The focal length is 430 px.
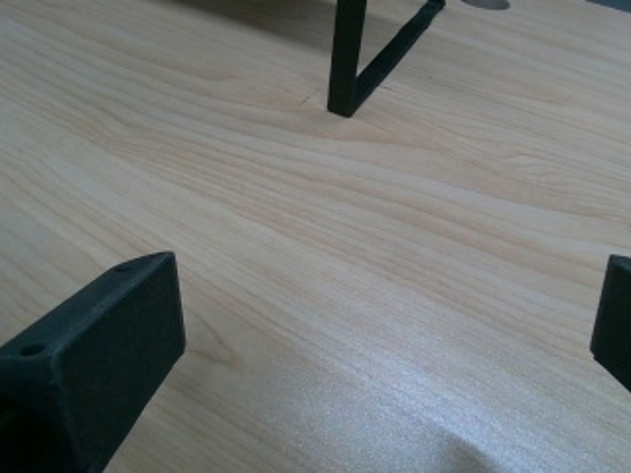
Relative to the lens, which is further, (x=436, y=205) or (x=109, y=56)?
(x=109, y=56)

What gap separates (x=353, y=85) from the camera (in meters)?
0.146

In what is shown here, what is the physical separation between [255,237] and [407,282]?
41mm

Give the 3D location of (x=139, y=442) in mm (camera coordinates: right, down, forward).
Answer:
(-31, 37, 78)

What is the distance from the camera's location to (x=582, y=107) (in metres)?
0.180

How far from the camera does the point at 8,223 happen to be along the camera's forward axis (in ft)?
0.365

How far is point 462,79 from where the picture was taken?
0.187 meters

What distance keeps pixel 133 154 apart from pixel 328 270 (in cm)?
7.1

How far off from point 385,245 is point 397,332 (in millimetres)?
26

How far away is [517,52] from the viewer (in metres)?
0.215

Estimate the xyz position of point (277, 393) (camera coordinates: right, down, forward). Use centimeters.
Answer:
(-0.7, 3.1, 8.6)

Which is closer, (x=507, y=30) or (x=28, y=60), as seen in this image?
(x=28, y=60)

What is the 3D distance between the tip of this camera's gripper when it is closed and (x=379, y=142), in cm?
5.4

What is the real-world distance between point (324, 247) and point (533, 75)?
0.154m

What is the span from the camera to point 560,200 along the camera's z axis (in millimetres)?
135

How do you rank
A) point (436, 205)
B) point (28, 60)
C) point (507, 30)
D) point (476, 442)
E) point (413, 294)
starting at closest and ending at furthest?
point (476, 442), point (413, 294), point (436, 205), point (28, 60), point (507, 30)

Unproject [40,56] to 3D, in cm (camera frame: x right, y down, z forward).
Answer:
(-10.3, -6.8, 16.9)

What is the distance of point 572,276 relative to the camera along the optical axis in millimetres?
112

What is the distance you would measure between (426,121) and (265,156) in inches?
2.58

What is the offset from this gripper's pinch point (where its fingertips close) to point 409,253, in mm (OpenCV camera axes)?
(8, -2, 3)

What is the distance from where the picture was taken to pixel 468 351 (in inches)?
3.72

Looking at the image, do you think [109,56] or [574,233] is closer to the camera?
[574,233]

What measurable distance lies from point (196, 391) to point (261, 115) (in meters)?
0.100

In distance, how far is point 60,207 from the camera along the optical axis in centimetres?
11.6

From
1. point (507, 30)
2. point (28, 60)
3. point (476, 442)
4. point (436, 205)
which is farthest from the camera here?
point (507, 30)

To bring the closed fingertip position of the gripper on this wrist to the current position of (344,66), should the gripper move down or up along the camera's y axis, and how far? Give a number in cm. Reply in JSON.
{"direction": "up", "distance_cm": 6.3}

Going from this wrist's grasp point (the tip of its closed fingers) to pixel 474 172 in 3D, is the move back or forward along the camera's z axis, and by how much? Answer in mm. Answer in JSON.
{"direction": "forward", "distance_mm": 30}
